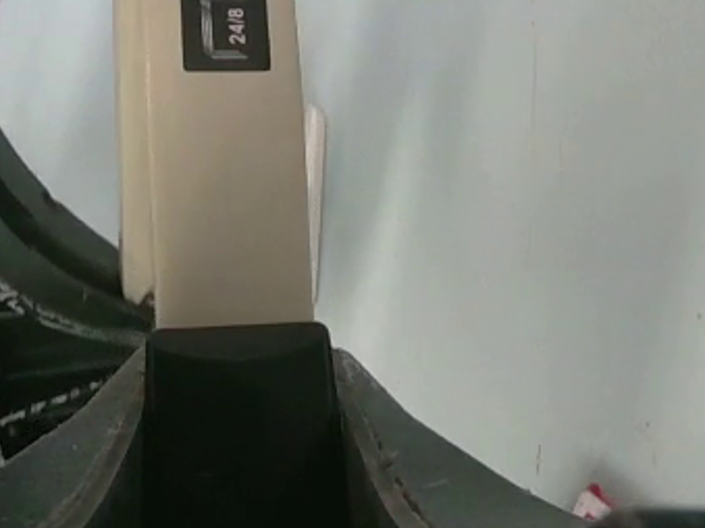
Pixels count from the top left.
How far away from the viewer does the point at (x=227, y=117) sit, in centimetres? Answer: 12.4 centimetres.
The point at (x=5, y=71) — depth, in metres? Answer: 0.573 metres.
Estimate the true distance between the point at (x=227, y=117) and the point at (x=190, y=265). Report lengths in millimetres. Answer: 24 millimetres.
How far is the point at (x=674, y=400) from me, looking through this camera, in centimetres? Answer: 28.7 centimetres.
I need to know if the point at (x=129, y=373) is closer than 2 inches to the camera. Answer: No.
